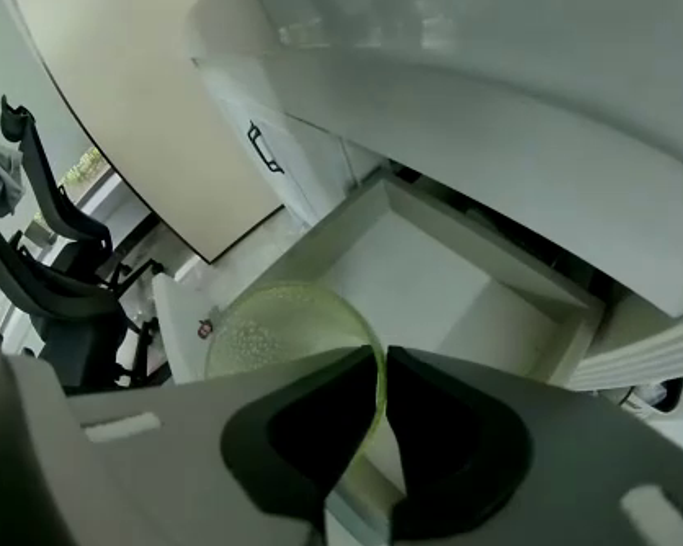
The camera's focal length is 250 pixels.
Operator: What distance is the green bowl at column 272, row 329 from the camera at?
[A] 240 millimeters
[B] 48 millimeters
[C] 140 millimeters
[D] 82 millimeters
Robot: [C] 140 millimeters
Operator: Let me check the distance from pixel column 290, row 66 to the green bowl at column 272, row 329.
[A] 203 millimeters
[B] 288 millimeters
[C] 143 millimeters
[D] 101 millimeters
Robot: [A] 203 millimeters
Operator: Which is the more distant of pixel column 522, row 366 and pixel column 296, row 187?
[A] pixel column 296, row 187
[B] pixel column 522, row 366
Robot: [A] pixel column 296, row 187
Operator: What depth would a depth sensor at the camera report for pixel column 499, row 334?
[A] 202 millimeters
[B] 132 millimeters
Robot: [A] 202 millimeters
